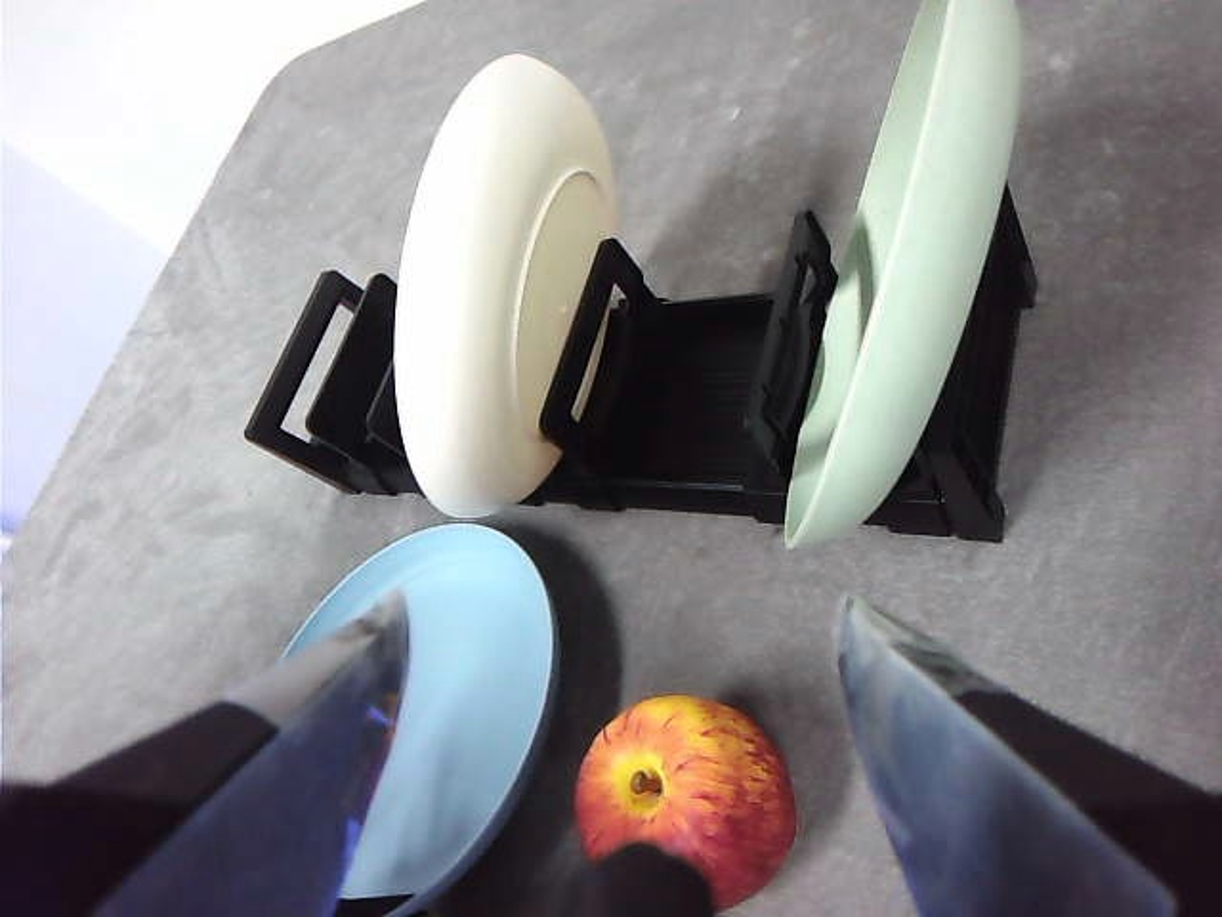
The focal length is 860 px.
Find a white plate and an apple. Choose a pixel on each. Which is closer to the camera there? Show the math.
White plate: at (501, 287), depth ≈ 30.9 cm
Apple: at (688, 793), depth ≈ 27.8 cm
Compare the depths: 27.8 < 30.9
Closer to the camera: apple
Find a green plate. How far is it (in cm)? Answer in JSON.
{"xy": [900, 266], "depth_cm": 20.5}
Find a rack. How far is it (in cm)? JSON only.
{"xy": [669, 411], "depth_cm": 44.0}
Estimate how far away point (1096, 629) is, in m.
0.296
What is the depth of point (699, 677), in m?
0.367
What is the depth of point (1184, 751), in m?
0.267
